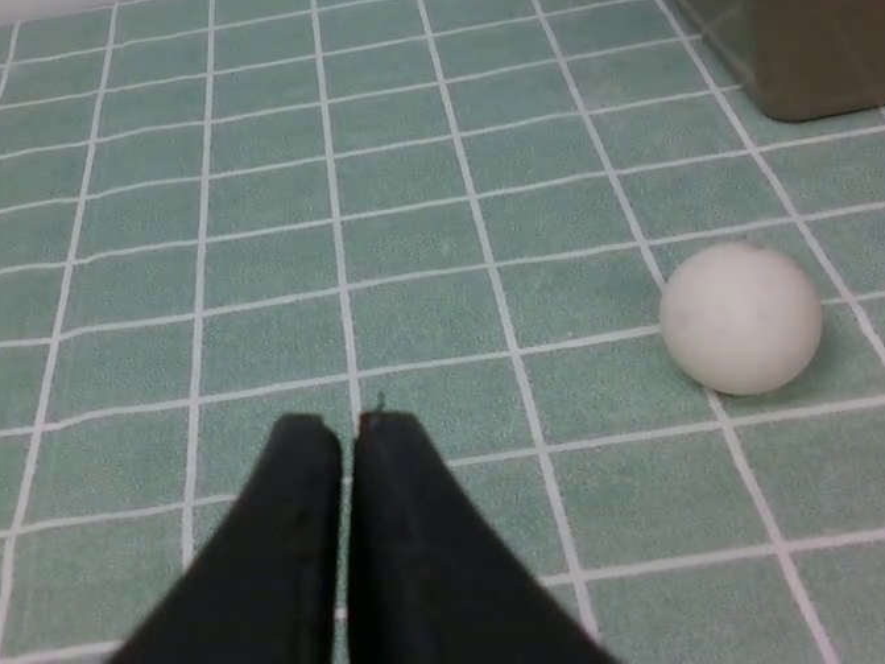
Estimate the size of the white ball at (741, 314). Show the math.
Physical span ≈ 3.9 cm
Edge pixels: (741, 243), (741, 394)
Apparent span = 394 − 243 = 151 px
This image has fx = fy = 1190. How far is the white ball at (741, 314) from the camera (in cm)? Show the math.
Distance = focal length × physical span ÷ apparent span = 1190 × 3.9 ÷ 151 = 30.7 cm
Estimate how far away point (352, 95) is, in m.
0.463
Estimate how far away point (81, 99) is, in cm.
49.5
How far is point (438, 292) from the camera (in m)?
0.366
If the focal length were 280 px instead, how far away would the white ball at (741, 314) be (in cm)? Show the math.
Distance = focal length × physical span ÷ apparent span = 280 × 3.9 ÷ 151 = 7.2 cm
